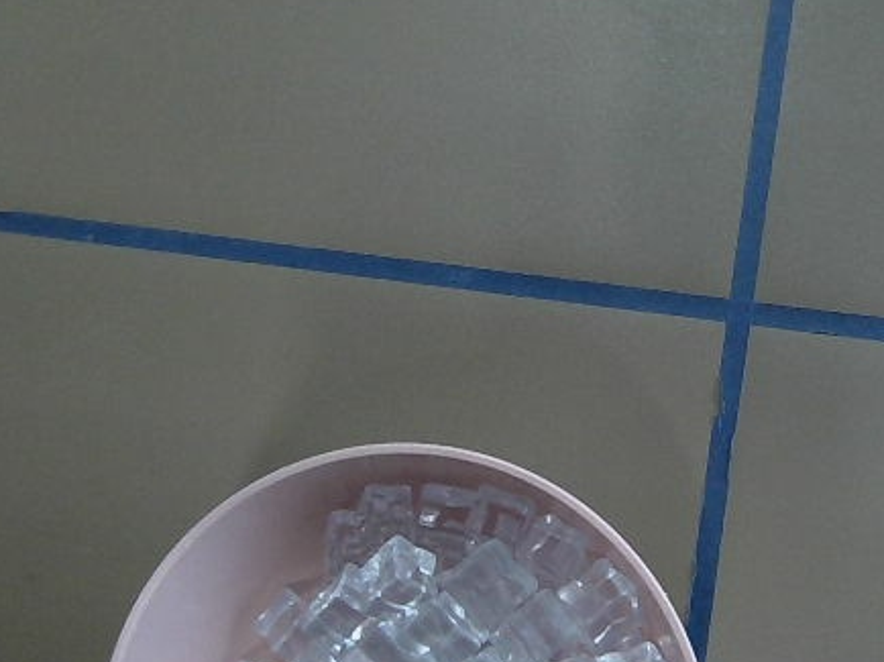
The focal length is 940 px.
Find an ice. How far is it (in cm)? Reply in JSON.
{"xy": [550, 548], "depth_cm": 34.5}
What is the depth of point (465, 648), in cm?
33.9
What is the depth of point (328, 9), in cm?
42.0
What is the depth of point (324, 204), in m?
0.415
